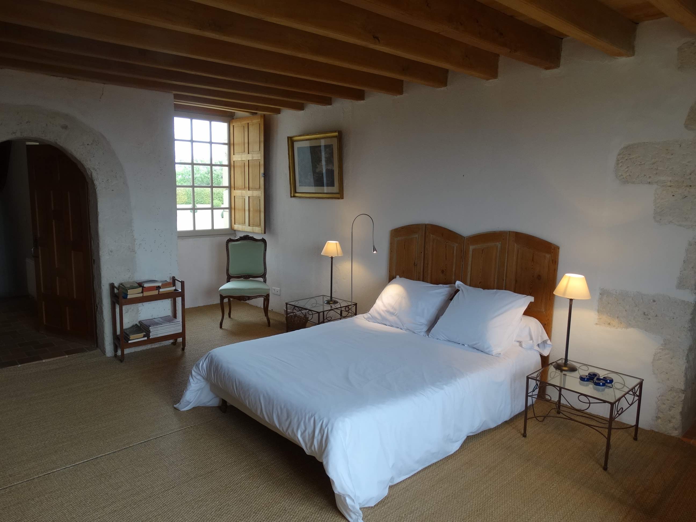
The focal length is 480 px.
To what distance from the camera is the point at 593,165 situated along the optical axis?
3297mm

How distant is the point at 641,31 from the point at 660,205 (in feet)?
3.61

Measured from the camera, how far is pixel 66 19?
8.99 ft

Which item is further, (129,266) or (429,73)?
(129,266)

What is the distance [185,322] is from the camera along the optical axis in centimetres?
487

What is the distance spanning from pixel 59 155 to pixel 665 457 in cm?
547

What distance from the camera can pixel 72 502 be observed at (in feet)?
8.07

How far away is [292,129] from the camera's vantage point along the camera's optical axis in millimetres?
5598

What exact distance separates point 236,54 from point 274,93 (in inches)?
53.0

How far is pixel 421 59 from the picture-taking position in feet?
10.2

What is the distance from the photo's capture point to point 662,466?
111 inches

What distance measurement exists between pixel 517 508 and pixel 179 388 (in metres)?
2.62

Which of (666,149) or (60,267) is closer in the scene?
(666,149)

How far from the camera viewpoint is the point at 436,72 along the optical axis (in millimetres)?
3953

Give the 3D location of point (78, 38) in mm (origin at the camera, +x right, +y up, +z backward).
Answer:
(-1835, 1515, -3270)

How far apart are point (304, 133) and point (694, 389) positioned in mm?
4278

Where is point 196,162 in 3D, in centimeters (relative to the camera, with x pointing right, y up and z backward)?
(-194, 126, -614)

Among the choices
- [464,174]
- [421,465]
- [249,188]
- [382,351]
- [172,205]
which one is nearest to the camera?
[421,465]

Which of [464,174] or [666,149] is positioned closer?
[666,149]

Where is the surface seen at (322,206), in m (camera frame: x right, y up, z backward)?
(-0.29, 0.62, -5.41)

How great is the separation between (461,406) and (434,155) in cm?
223

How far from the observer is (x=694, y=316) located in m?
3.02

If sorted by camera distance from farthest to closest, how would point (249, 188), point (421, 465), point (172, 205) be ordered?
point (249, 188) > point (172, 205) > point (421, 465)
